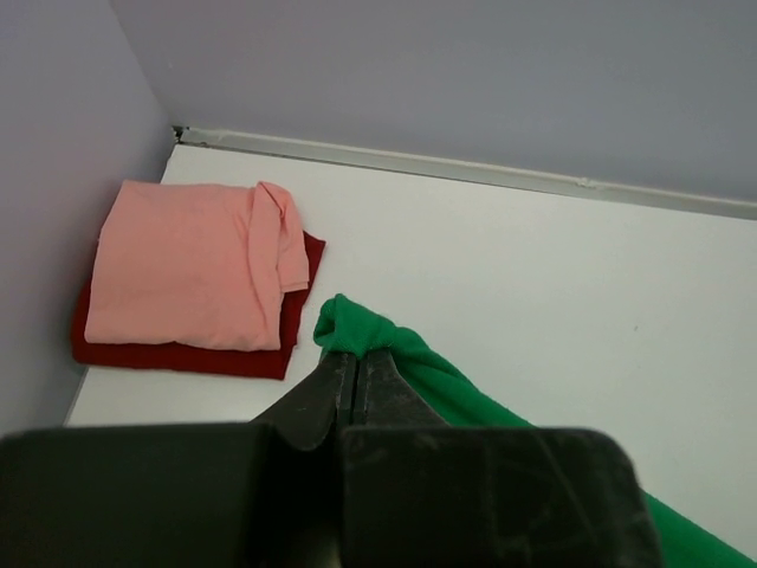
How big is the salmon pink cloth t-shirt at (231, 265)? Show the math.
True size ≈ 23.1 cm
Edges: (96, 258), (308, 269)
Apparent size = √((308 - 96)² + (269 - 258)²) = 212 px
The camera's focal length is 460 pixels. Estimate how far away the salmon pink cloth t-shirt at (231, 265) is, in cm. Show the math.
Distance = focal length · true size / apparent size = 460 · 23.1 / 212 = 50.1 cm
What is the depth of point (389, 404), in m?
0.089
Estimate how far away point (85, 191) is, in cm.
52.0
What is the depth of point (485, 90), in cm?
56.5
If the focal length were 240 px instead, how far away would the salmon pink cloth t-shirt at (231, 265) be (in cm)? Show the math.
Distance = focal length · true size / apparent size = 240 · 23.1 / 212 = 26.2 cm
